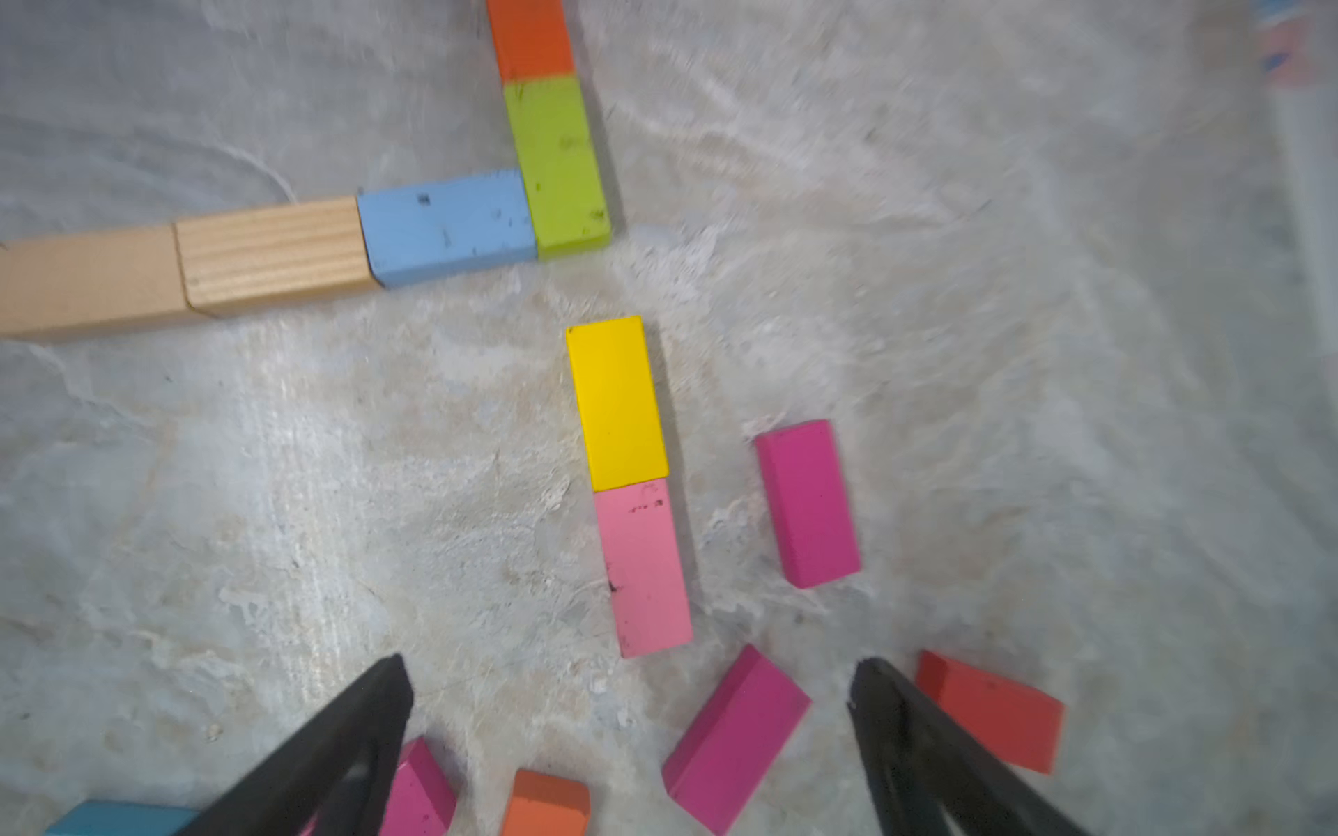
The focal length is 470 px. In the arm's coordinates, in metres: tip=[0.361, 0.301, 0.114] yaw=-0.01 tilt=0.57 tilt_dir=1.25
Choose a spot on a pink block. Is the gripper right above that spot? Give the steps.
Pink block: pixel (642, 569)
Going straight down, the gripper lands at: (598, 571)
Error right in the picture ~ 0.015 m
Error up in the picture ~ 0.003 m
Picture right, in the arm's axes = (cos(yaw), sin(yaw)) = (cos(-0.01), sin(-0.01)) = (1.000, -0.010)
Picture up, in the arm's axes = (-sin(yaw), cos(yaw)) = (0.010, 1.000)
Move = error right * picture right + error up * picture up = 0.015 * (1.000, -0.010) + 0.003 * (0.010, 1.000) = (0.015, 0.003) m
Goal = tip + move = (0.361, 0.301) + (0.015, 0.003) = (0.376, 0.304) m
Distance to move = sqrt(0.015**2 + 0.003**2) = 0.015 m
Lined up (within 0.02 m)? 0.015 < 0.02, so yes
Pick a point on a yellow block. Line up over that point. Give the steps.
Yellow block: pixel (618, 402)
Going straight down, the gripper lands at: (598, 571)
Error right in the picture ~ 0.005 m
Error up in the picture ~ 0.062 m
Picture right, in the arm's axes = (cos(yaw), sin(yaw)) = (cos(-0.01), sin(-0.01)) = (1.000, -0.010)
Picture up, in the arm's axes = (-sin(yaw), cos(yaw)) = (0.010, 1.000)
Move = error right * picture right + error up * picture up = 0.005 * (1.000, -0.010) + 0.062 * (0.010, 1.000) = (0.006, 0.062) m
Goal = tip + move = (0.361, 0.301) + (0.006, 0.062) = (0.367, 0.363) m
Distance to move = sqrt(0.006**2 + 0.062**2) = 0.062 m
Lined up before the move (within 0.02 m)? 0.062 >= 0.02, so no
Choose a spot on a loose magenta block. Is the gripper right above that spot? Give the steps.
Loose magenta block: pixel (736, 740)
Going straight down, the gripper lands at: (598, 571)
Error right in the picture ~ 0.052 m
Error up in the picture ~ -0.056 m
Picture right, in the arm's axes = (cos(yaw), sin(yaw)) = (cos(-0.01), sin(-0.01)) = (1.000, -0.010)
Picture up, in the arm's axes = (-sin(yaw), cos(yaw)) = (0.010, 1.000)
Move = error right * picture right + error up * picture up = 0.052 * (1.000, -0.010) + (-0.056) * (0.010, 1.000) = (0.051, -0.057) m
Goal = tip + move = (0.361, 0.301) + (0.051, -0.057) = (0.412, 0.244) m
Distance to move = sqrt(0.051**2 + (-0.057)**2) = 0.076 m
Lined up (within 0.02 m)? 0.076 >= 0.02, so no
